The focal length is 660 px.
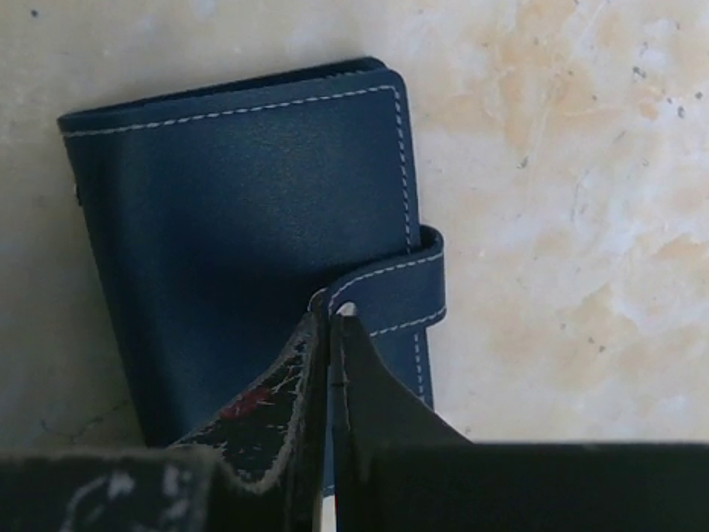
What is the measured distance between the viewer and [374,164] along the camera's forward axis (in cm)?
15.2

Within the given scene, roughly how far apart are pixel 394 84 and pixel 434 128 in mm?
22

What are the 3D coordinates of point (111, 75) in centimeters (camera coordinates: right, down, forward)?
(-5.3, -4.2, 14.1)

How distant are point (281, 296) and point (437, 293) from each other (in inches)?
1.59

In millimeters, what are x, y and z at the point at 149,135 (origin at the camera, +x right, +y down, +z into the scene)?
(-43, -27, 136)

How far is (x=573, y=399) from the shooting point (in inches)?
8.32

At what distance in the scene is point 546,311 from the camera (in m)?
0.198

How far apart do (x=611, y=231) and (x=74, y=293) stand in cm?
15.0

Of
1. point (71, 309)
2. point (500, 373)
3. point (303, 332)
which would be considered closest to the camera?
point (303, 332)

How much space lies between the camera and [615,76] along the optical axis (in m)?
0.182

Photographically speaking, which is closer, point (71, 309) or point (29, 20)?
point (29, 20)

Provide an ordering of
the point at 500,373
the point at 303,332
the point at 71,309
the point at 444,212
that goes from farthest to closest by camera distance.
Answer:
the point at 500,373, the point at 444,212, the point at 71,309, the point at 303,332

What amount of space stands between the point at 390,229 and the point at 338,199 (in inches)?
0.60

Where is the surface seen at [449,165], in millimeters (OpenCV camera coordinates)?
(25, -27, 173)

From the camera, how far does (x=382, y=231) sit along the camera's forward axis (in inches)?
6.19

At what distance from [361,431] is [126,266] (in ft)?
0.263

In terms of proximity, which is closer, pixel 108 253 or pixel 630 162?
pixel 108 253

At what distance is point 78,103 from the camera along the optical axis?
0.141 meters

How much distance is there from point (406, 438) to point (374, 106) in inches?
3.53

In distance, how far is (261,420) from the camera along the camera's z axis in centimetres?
8.7

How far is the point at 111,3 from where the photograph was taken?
137 millimetres

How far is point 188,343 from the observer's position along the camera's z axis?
15.1cm

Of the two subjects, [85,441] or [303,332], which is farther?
[85,441]
